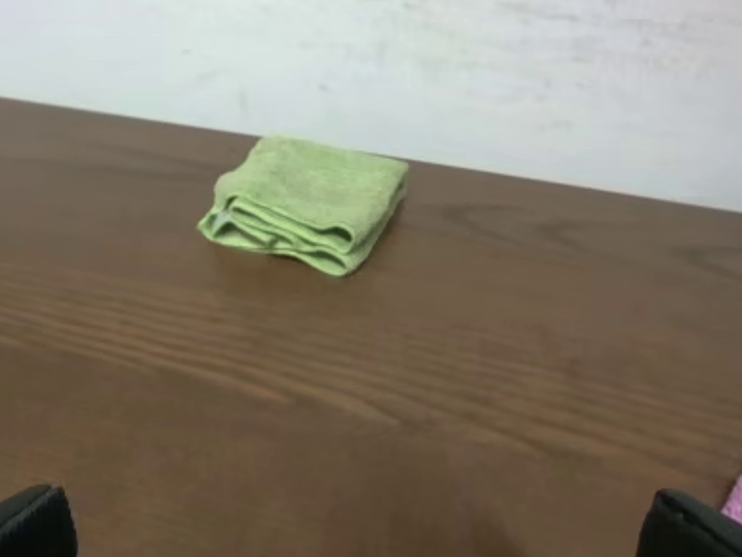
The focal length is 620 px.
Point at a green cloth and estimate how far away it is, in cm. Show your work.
Pixel: (311, 195)
Opposite edges: (220, 177), (383, 222)
Apparent size = sqrt((383 - 220)**2 + (222 - 177)**2) = 169 px
True size ~ 12.9 cm
Depth = focal length * true size / apparent size = 620 * 12.9 / 169 = 47.3 cm
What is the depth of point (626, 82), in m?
0.57
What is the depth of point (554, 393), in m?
0.36
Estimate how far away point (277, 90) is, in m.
0.64
